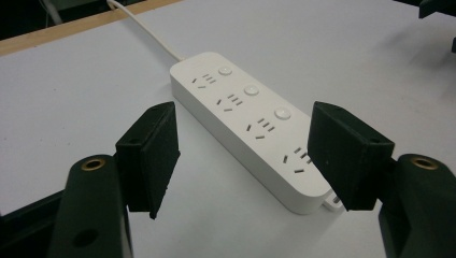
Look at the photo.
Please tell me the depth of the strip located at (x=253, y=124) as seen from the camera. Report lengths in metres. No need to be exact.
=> ~0.21m
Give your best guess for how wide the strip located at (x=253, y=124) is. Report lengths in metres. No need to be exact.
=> ~0.08m
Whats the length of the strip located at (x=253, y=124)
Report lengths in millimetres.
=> ~218mm
